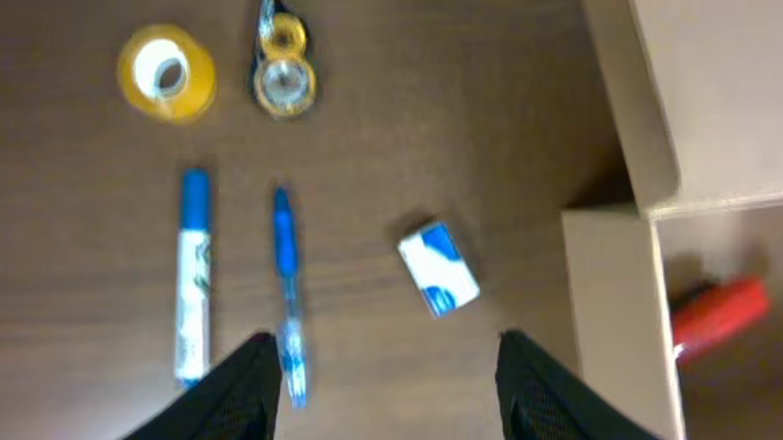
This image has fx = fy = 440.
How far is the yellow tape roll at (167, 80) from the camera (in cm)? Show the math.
Physical size ≈ 5.6 cm
Edge pixels: (143, 110), (192, 38)
Apparent size = √((192 − 143)² + (110 − 38)²) = 87 px
Distance = focal length × physical size ÷ apparent size = 440 × 5.6 ÷ 87 = 28.3 cm
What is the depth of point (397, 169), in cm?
29.6
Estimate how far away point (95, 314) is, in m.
0.297
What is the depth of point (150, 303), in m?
0.297
